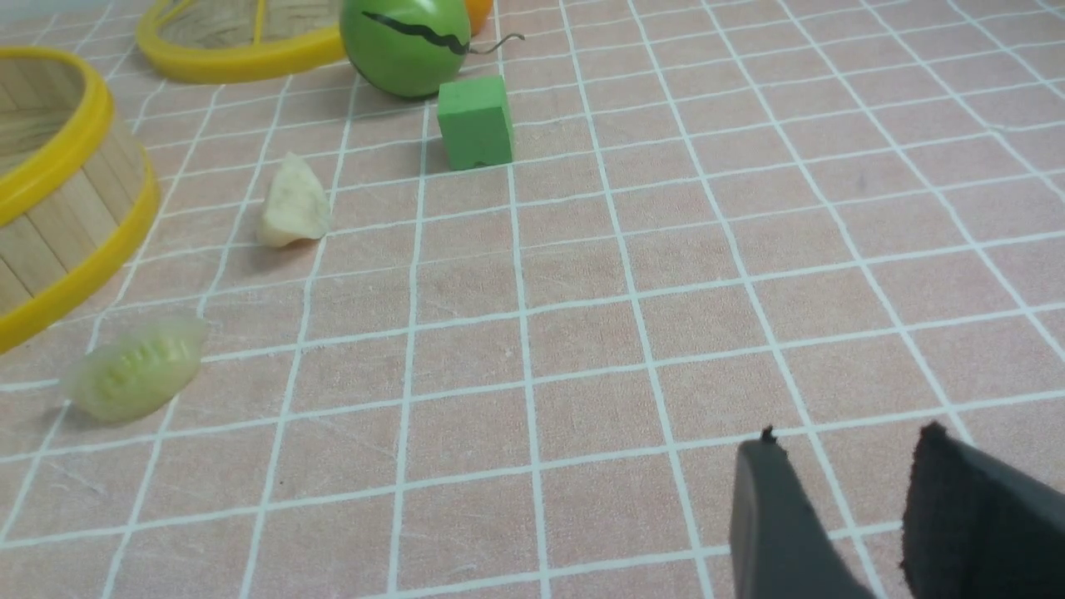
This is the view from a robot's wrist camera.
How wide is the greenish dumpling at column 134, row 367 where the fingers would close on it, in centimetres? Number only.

3.3

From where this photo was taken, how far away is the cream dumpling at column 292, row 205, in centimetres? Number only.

37.9

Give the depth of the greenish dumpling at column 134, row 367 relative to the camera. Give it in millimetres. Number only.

303

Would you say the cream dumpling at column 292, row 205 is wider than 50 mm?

nope

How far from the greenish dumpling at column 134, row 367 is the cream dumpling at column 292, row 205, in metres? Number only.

0.114

